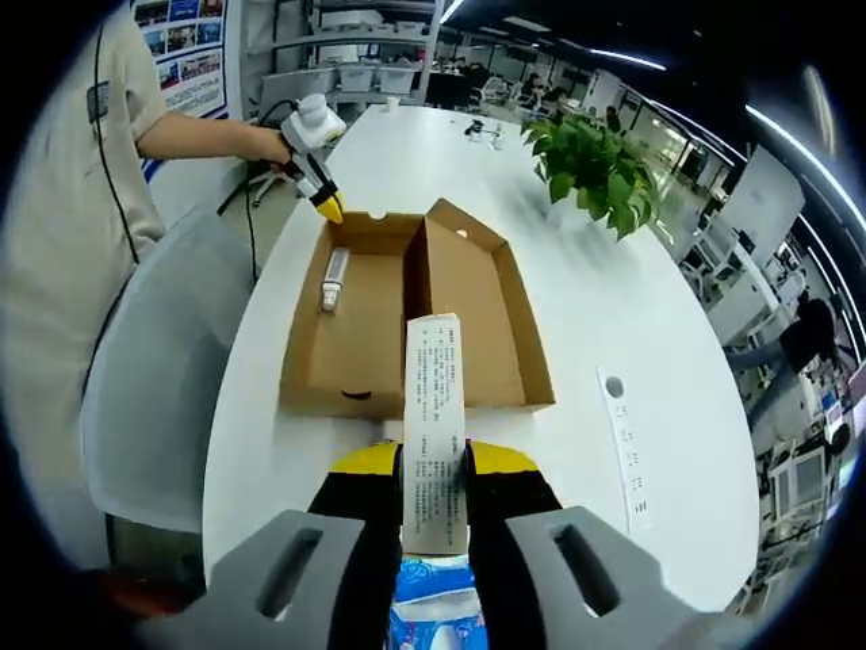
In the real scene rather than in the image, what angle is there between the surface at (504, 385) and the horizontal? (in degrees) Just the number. 31
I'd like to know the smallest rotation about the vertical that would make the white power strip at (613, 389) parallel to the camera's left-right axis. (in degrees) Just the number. 83
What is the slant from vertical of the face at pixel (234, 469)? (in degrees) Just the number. 90
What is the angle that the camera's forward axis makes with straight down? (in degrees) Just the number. 37
